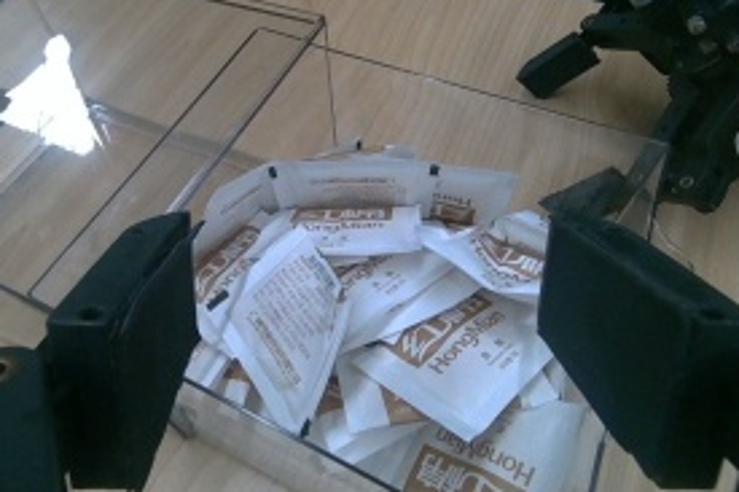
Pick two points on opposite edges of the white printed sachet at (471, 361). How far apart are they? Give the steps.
Actual span ≈ 3.9 cm
Opposite edges: (426, 320), (511, 398)
Span in the image = √((511 - 426)² + (398 - 320)²) = 115 px
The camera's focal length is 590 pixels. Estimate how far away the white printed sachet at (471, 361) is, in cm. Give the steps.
Distance = focal length × actual span / span in the image = 590 × 3.9 / 115 = 20.0 cm
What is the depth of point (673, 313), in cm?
7.1
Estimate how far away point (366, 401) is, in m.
0.19
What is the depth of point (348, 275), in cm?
22.7
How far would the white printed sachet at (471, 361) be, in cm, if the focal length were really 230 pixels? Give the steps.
Distance = focal length × actual span / span in the image = 230 × 3.9 / 115 = 7.8 cm
